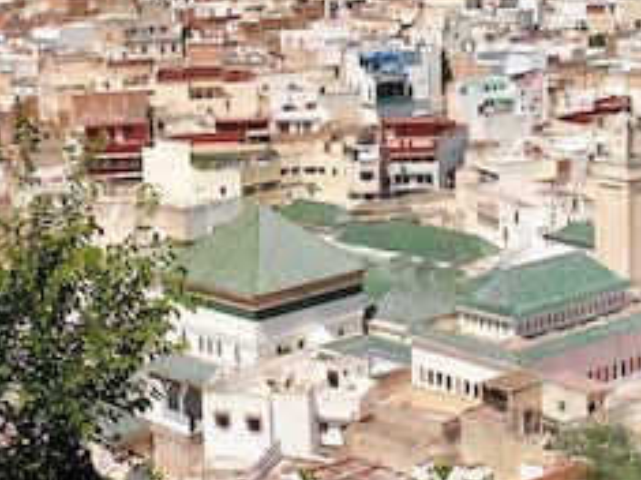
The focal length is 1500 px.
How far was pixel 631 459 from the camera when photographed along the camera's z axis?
51.1 ft

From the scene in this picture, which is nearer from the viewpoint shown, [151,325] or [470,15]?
[151,325]

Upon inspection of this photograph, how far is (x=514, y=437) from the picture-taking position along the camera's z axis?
21.9 metres

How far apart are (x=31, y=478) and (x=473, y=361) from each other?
58.3 ft

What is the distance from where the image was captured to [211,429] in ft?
82.5

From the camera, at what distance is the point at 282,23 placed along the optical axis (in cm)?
6265

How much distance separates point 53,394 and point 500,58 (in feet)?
157

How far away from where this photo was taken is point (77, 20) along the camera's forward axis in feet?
216

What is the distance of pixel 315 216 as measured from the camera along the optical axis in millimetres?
38494

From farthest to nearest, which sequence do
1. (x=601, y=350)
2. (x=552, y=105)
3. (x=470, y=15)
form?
(x=470, y=15), (x=552, y=105), (x=601, y=350)

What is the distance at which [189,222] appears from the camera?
38.2m

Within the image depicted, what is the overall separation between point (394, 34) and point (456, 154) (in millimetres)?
16289

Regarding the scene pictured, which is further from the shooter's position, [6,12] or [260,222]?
[6,12]

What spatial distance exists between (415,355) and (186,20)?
39.4 metres

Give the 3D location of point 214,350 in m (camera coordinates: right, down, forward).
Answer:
(-2.06, 2.11, 28.97)

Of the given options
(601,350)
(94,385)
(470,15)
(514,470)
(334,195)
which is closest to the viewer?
(94,385)

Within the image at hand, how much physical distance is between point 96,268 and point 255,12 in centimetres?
5826

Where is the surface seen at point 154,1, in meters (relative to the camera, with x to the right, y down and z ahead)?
(-7.52, -10.79, 66.94)

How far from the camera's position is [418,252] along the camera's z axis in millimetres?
34906

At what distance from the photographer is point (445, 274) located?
1279 inches

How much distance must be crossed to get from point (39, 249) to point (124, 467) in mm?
17342

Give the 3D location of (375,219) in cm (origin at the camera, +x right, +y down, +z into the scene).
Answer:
(140, -55, 3919)

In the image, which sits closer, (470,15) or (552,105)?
(552,105)
